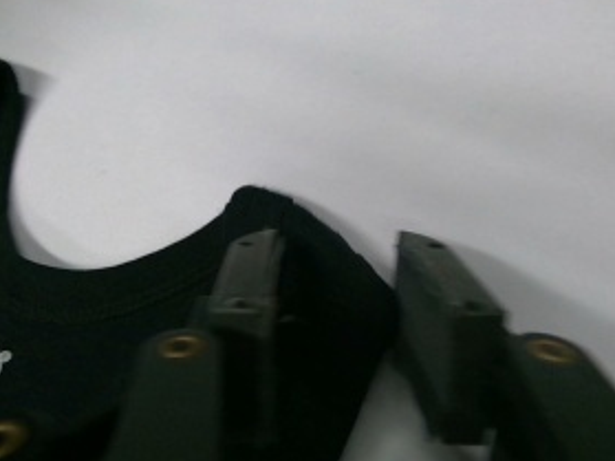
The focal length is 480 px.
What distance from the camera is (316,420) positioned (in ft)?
0.276

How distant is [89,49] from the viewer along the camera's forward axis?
17.4 cm

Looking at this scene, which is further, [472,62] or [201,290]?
[472,62]

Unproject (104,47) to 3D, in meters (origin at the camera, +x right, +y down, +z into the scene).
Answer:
(-0.074, -0.067, 0.172)

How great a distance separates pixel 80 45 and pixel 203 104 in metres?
0.065

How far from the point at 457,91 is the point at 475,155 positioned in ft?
0.069

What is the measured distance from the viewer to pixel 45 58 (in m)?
0.177

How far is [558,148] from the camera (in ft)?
0.395

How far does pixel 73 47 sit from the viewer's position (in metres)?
0.176

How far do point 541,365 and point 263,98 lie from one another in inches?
4.34

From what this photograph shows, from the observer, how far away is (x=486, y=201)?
4.67 inches

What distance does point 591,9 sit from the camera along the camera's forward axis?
0.445ft

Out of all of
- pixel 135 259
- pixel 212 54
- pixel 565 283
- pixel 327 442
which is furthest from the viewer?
pixel 212 54

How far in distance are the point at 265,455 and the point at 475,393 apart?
37mm

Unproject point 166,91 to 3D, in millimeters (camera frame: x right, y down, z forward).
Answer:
(-47, -46, 156)

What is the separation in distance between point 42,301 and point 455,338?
11.2cm

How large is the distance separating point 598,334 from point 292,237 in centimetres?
6.7

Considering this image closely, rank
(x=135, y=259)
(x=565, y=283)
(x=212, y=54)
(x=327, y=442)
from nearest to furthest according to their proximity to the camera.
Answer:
(x=327, y=442)
(x=565, y=283)
(x=135, y=259)
(x=212, y=54)

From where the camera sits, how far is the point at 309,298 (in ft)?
0.302

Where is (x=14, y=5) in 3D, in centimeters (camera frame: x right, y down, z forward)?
(-12.4, -9.5, 19.6)

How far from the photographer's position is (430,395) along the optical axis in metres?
0.077

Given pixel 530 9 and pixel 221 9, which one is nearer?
pixel 530 9

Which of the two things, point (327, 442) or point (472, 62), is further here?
point (472, 62)
